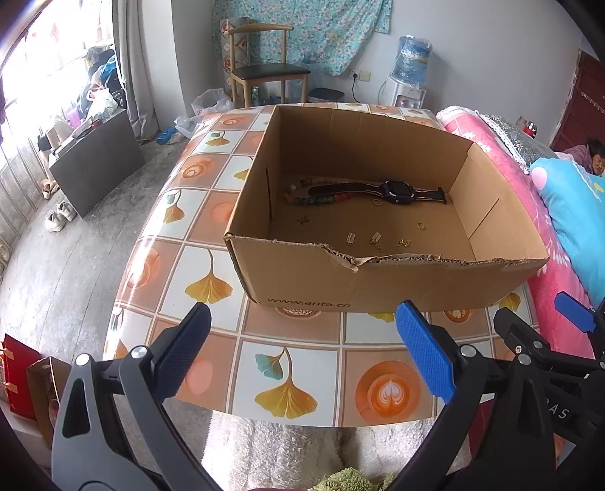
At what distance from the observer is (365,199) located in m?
0.314

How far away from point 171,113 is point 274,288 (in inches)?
65.48

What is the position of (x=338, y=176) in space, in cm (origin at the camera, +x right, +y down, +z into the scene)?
(5.3, -9.7, 34.0)

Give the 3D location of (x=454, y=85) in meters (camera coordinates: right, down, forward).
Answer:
(1.291, -1.329, 1.340)

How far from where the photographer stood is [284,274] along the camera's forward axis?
0.518 ft

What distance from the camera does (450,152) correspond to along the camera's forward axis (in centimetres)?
28.1

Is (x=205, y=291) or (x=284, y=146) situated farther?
(x=284, y=146)

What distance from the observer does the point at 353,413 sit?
0.155 m

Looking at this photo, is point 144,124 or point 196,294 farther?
point 144,124

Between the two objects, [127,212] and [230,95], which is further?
[230,95]

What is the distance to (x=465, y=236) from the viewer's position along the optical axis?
288 millimetres

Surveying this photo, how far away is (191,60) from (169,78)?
0.200 meters

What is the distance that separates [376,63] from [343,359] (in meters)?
1.978

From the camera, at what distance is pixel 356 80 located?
1.509 m

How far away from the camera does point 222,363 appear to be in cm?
17.7

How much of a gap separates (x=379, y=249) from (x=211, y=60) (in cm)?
190.0

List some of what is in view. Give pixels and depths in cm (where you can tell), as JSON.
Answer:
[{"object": "beaded bracelet", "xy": [306, 201]}, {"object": "dark watch", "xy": [393, 190], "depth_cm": 31.3}]

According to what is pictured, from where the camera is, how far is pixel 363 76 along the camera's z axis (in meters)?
1.474
